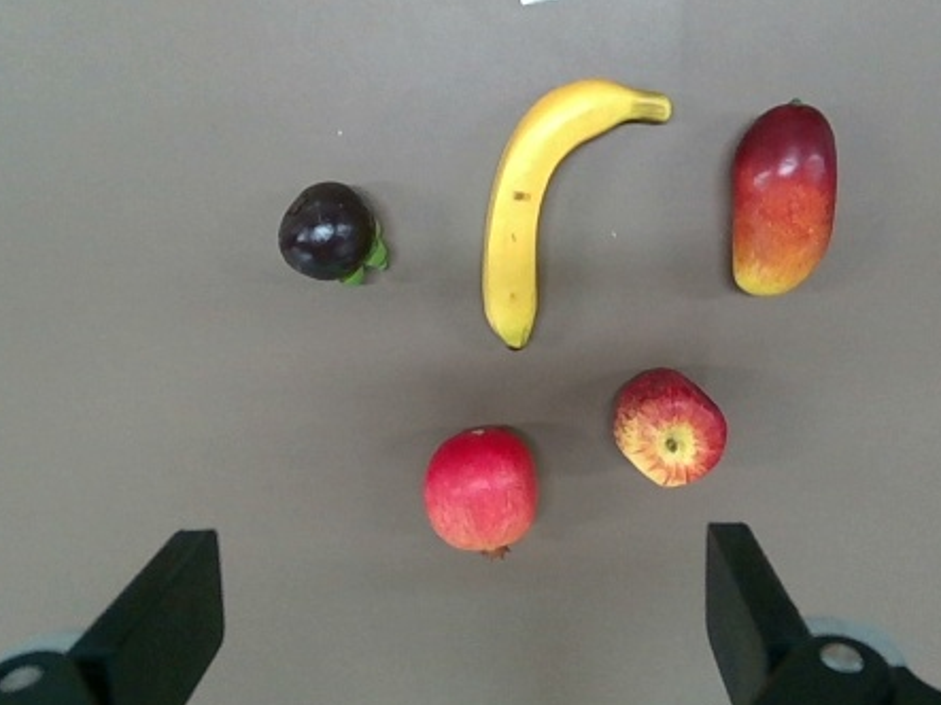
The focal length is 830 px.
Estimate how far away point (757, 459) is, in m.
0.577
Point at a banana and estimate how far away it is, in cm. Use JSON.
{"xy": [583, 109], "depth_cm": 50.8}
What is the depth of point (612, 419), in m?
0.576
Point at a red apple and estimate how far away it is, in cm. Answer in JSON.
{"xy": [668, 421], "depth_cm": 51.2}
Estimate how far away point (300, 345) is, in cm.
57.4
